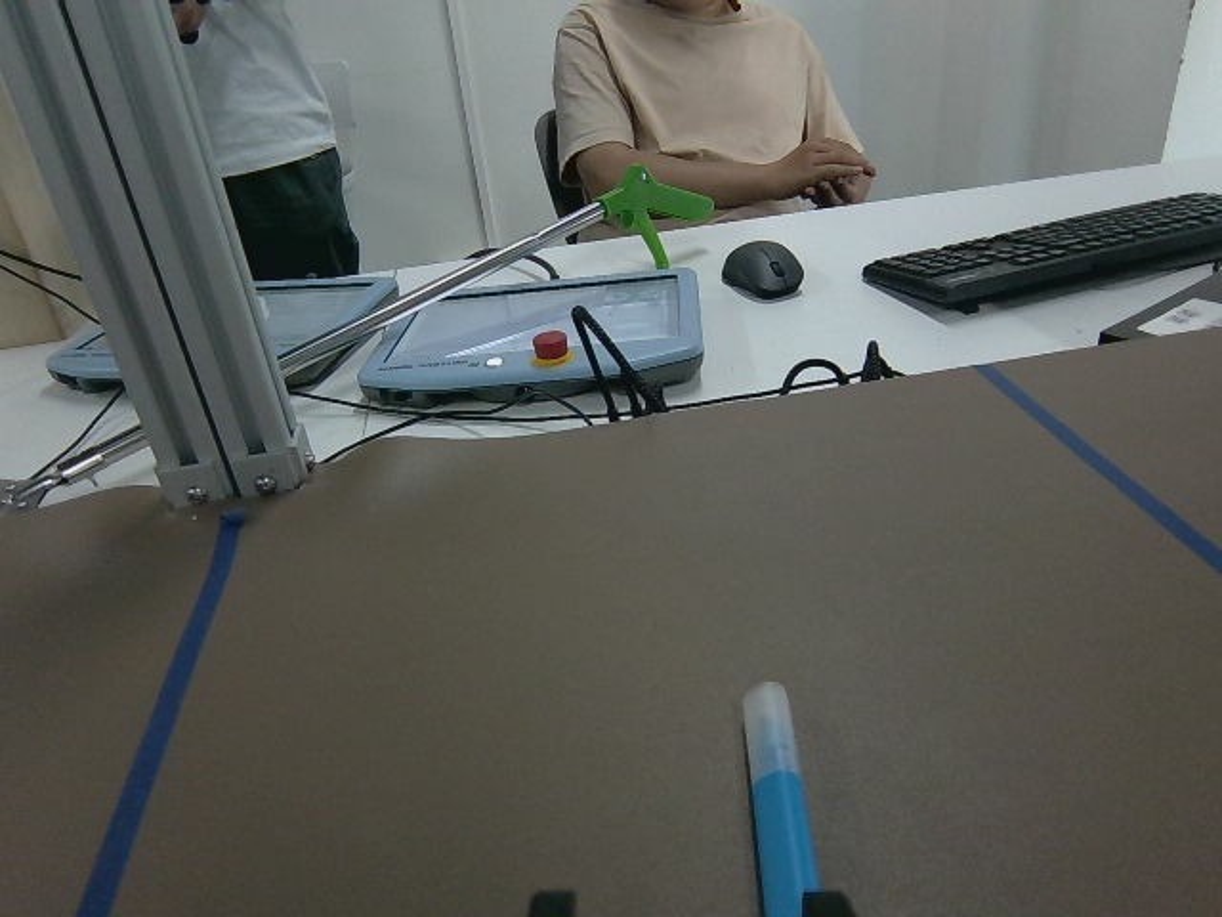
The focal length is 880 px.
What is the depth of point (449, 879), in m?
0.252
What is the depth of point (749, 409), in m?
0.478
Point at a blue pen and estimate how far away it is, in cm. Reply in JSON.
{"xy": [778, 797], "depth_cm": 25.2}
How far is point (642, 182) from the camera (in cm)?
96.3
